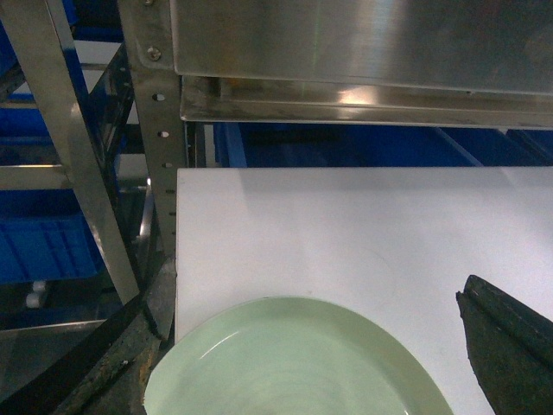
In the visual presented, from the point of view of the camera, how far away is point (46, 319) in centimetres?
70.3

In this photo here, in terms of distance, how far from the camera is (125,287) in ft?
1.890

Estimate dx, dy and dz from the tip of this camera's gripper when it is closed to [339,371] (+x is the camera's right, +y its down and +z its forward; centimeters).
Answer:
(2.7, 7.9, 12.4)

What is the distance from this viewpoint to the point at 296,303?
0.755 ft

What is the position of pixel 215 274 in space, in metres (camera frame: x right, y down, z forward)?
(-0.052, 0.045, 0.264)

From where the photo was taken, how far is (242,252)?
282mm

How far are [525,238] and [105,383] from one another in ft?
1.259

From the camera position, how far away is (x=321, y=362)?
0.744 ft

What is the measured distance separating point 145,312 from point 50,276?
2.538 feet

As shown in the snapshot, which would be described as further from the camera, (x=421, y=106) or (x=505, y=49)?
(x=421, y=106)

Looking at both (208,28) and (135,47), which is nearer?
(208,28)

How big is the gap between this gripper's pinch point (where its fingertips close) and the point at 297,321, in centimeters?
13.9

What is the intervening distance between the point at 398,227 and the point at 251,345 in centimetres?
17.9

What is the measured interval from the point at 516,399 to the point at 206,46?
210mm

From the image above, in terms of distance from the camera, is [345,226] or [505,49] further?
[345,226]

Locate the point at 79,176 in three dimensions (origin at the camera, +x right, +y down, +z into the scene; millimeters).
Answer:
(-237, -45, 398)

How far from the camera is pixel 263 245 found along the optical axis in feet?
0.953

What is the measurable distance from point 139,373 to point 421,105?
1.051 ft

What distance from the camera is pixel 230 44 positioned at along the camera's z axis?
201 mm

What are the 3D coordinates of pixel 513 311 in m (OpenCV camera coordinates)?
(0.053, 0.022, 0.080)

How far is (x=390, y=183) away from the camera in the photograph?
0.355m

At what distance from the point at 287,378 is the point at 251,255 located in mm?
99

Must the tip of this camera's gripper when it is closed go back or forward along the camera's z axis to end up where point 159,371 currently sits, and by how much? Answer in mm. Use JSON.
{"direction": "forward", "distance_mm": 94}

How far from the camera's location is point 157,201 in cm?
49.6

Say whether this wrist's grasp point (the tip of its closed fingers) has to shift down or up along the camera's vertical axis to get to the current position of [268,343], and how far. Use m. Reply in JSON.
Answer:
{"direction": "down", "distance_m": 0.060}
